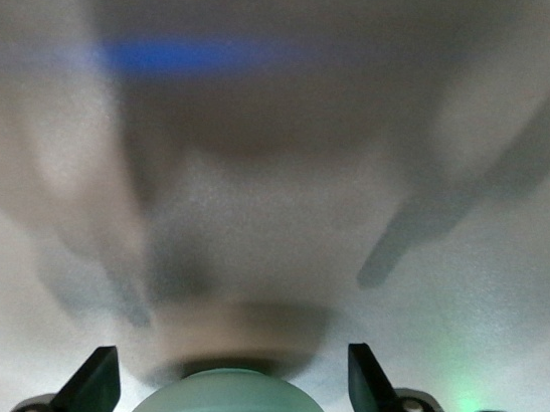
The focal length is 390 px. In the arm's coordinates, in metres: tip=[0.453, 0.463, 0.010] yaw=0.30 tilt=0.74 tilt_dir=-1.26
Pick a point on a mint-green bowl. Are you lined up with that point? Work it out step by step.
Mint-green bowl: at (221, 407)
Spot straight below the gripper: (235, 349)
Offset right in the picture ≈ -0.004 m
Offset up in the picture ≈ 0.010 m (as if seen from straight overhead; perspective puts the point's pixel below the landing spot)
Picture right, in the arm's axes = (cos(yaw), sin(yaw)) = (cos(0.30), sin(0.30)) = (0.955, 0.296)
Picture up, in the arm's axes = (-sin(yaw), cos(yaw)) = (-0.296, 0.955)
Move = offset right × picture right + offset up × picture up = -0.004 × (0.955, 0.296) + 0.010 × (-0.296, 0.955) = (-0.007, 0.008) m
New position = tip + move = (0.453, 0.463) + (-0.007, 0.008) = (0.446, 0.471) m
Distance to move = √((-0.007)² + 0.008²) = 0.011 m
Lined up (within 0.02 m)? 0.011 < 0.02, so yes
